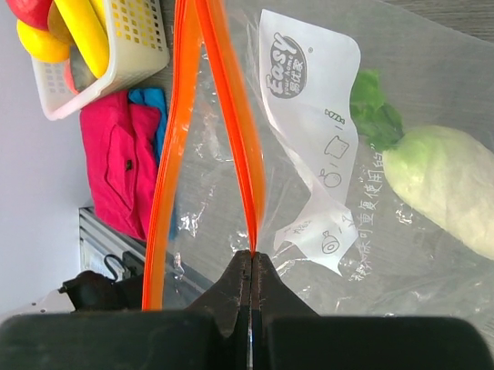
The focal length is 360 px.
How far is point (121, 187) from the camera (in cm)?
58.2
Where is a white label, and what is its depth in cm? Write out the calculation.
Pixel: (309, 63)
Edges: (309, 24), (309, 258)
Size in pixels = 258 − 24 = 234 px
Actual size ≈ 24.4 cm
Distance from the camera = focal length × actual size ÷ size in pixels = 360 × 24.4 ÷ 234 = 37.5 cm
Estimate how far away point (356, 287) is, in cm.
36.9
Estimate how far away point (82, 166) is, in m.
0.776
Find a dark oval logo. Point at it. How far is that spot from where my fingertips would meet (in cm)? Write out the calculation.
Where the fingertips would meet: at (253, 260), depth ≈ 14.9 cm
Dark oval logo: at (287, 77), depth ≈ 38.2 cm
Forward = object depth − fingertip depth = 38.2 − 14.9 = 23.3 cm
Right of the fingertips ≈ 3.3 cm
Down from the fingertips ≈ -16.9 cm
Straight-line distance = √(forward² + right² + down²) = √(23.3² + 3.3² + (-16.9)²) = 29.0 cm
